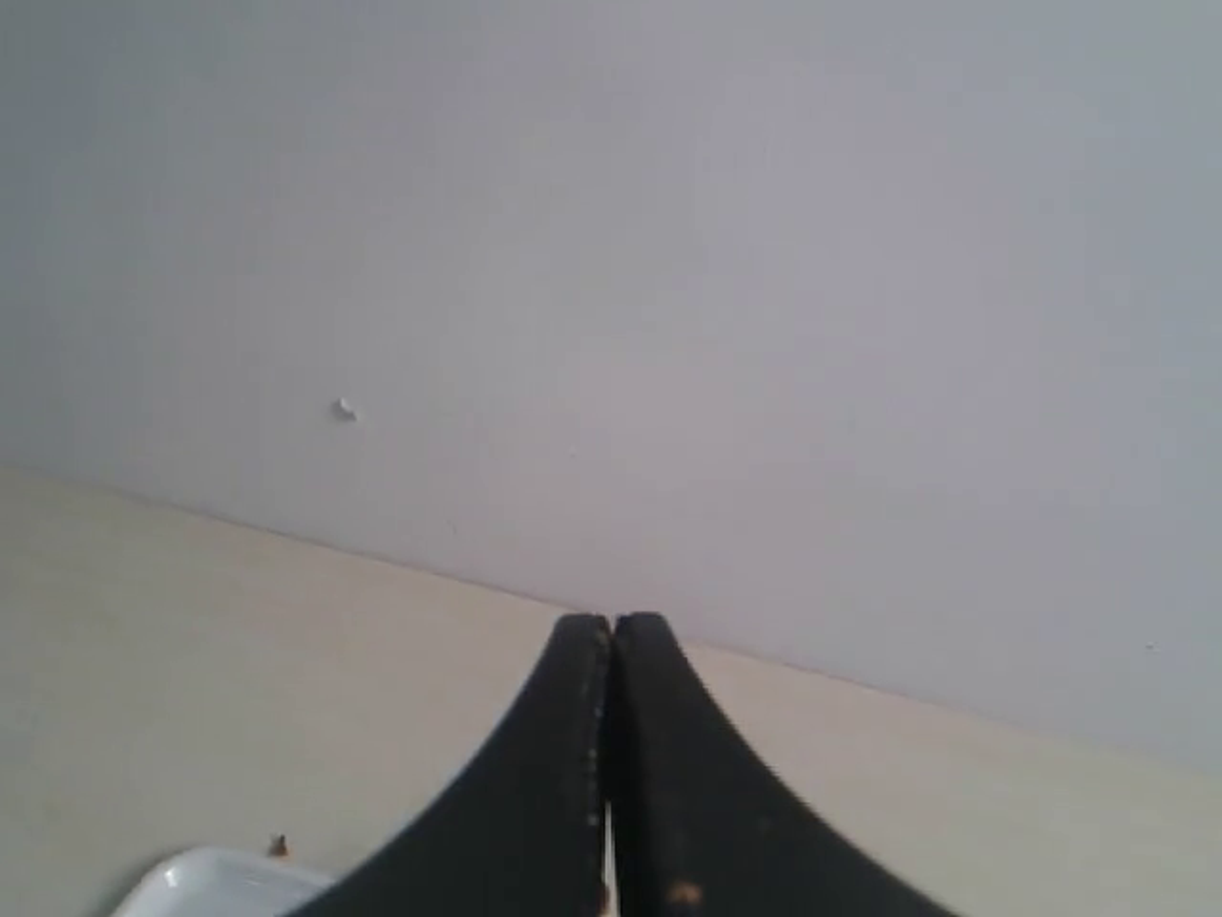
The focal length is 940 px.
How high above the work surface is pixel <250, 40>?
It's 14.6 inches up.
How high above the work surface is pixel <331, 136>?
It's 12.6 inches up.
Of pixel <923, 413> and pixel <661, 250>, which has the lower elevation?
It's pixel <923, 413>.
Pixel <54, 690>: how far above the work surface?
It's 0.0 inches up.
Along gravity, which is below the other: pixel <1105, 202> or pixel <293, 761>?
It's pixel <293, 761>.
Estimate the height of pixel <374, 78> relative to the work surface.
It's 14.1 inches up.
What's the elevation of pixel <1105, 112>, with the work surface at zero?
Its height is 15.0 inches.
